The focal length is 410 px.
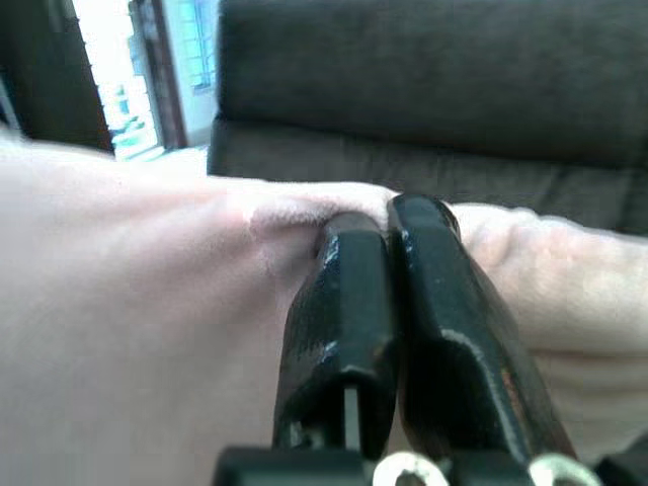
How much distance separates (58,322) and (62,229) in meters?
0.022

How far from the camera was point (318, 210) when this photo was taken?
0.285 ft

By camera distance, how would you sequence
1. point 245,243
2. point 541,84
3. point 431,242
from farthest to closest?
point 541,84 → point 245,243 → point 431,242

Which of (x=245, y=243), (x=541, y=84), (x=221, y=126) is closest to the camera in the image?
(x=245, y=243)

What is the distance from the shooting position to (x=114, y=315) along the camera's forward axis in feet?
0.312

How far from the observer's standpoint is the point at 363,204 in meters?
0.088

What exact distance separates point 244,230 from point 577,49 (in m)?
0.646

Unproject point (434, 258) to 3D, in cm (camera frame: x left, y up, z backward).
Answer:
(-1.7, -0.3, -6.4)

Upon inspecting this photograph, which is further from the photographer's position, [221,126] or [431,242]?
[221,126]

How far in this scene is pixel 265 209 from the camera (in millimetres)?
89

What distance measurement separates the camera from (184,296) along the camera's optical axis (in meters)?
0.094

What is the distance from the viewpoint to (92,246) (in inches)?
3.85

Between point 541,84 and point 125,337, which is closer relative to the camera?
point 125,337

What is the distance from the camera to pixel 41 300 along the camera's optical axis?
95 mm

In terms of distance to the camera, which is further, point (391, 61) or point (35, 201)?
point (391, 61)

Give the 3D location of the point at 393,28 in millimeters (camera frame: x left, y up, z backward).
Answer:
(-105, 317, -626)

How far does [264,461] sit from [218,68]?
0.782 m

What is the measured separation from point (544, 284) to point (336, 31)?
0.658 metres

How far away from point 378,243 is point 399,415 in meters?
0.028

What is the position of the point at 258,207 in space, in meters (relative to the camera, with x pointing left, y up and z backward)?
(0.014, 0.007, -0.090)

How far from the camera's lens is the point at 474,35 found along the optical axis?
1.957 feet

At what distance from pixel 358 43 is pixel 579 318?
0.638 m

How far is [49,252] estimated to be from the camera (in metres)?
0.098
